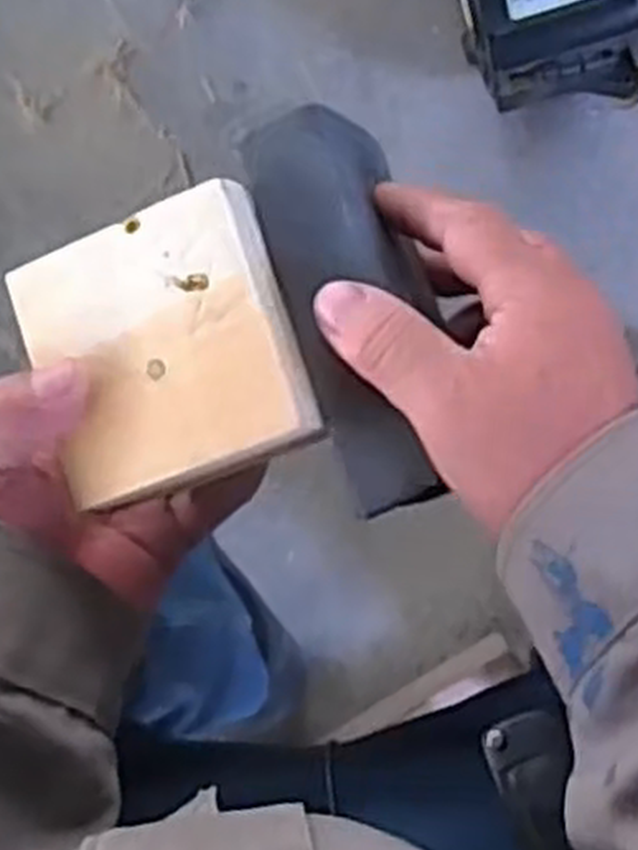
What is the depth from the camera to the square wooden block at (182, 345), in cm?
38.9
